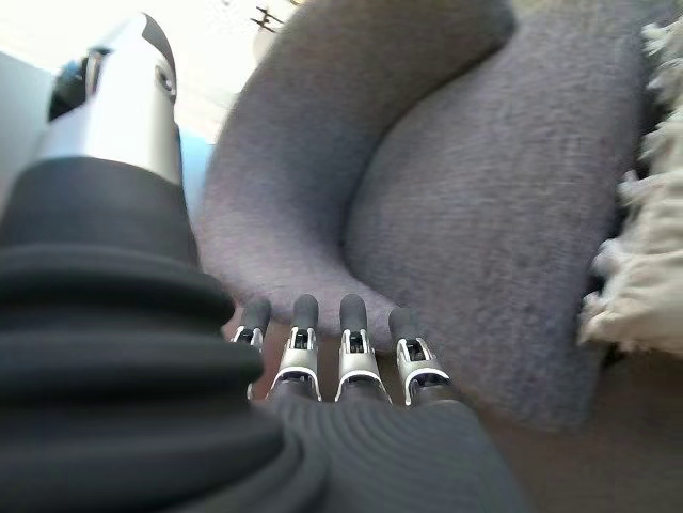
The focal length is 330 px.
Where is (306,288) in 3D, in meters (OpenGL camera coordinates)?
(-0.021, -0.095, -0.583)

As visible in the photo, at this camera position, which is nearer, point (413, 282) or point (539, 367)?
point (539, 367)

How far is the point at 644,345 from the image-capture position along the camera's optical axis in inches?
13.47

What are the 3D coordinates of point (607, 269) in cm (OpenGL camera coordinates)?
(32.5, -4.1, -38.1)

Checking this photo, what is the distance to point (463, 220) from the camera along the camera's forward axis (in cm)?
51.5

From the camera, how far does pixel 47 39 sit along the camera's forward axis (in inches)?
54.00

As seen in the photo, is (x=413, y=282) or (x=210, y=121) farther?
(x=210, y=121)

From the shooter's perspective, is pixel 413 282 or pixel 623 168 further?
pixel 413 282

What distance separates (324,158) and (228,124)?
0.279 meters

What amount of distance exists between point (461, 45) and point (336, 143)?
363 mm

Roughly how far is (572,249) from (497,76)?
0.339 m

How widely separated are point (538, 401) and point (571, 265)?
15.7 cm

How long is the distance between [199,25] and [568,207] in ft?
6.007

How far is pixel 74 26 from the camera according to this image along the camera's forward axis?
1.408 metres

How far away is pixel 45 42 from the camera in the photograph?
1.369m

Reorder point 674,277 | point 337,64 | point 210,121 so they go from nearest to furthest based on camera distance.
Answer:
point 674,277
point 337,64
point 210,121

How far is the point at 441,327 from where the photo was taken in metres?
0.489

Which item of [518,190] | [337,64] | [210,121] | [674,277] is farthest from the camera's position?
[210,121]

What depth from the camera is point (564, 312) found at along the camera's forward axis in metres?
0.382

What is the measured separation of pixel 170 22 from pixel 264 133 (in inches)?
45.94

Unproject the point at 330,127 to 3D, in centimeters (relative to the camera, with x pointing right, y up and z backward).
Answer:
(3.2, 28.6, -89.5)

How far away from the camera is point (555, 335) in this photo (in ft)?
1.245

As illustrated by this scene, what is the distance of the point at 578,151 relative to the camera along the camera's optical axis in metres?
0.414
